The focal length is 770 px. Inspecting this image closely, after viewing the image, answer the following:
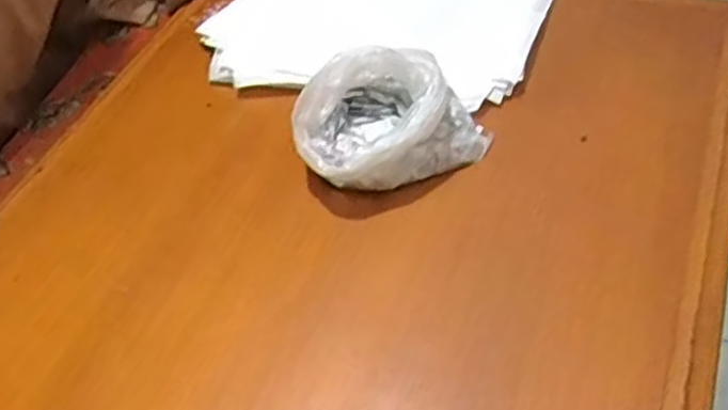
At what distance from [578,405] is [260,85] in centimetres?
55.6

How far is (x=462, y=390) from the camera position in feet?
2.187

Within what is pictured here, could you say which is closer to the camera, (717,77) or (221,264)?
(221,264)

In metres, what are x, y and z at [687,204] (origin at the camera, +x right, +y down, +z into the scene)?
(0.341, -0.001, 0.810)

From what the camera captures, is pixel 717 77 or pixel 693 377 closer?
pixel 693 377

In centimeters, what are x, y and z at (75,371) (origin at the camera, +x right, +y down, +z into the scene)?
(-28.1, 16.2, 74.3)

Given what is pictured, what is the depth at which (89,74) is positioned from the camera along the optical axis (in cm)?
109.7

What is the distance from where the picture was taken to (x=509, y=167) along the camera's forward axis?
850 millimetres

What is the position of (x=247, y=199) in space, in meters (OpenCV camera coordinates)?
(-0.131, -0.007, 0.857)

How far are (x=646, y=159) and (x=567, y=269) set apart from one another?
6.88 inches

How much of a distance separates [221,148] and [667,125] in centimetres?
51.7

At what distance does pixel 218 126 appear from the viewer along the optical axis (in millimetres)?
952

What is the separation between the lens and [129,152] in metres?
0.939

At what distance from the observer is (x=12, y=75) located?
3.335 feet

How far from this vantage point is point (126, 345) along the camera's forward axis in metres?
0.758

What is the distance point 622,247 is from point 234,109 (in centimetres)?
49.3

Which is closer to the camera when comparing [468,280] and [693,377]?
[693,377]

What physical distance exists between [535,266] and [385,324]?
0.549 ft

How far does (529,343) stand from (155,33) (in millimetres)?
720

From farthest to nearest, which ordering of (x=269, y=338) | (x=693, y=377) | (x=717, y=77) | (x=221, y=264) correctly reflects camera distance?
(x=717, y=77), (x=221, y=264), (x=269, y=338), (x=693, y=377)

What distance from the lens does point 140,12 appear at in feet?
3.779

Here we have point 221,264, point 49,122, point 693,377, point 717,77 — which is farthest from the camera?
point 49,122

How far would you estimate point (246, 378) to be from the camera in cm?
70.9
